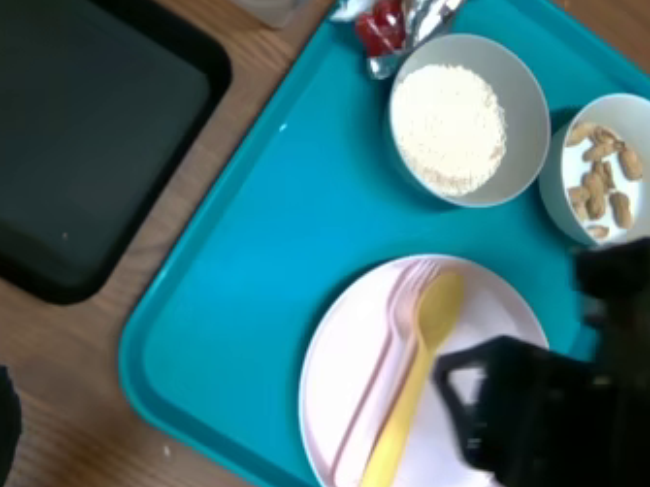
### The teal tray at (313, 212) doesn't move. Which way, right or left, does the yellow utensil at (439, 307) need to travel in the image to reach it?
A: right
B: left
B: left

### Judging by the image, which way, down or up, should the teal tray at (313, 212) go to reach the yellow utensil at (439, 307)?
A: down
B: up
A: down

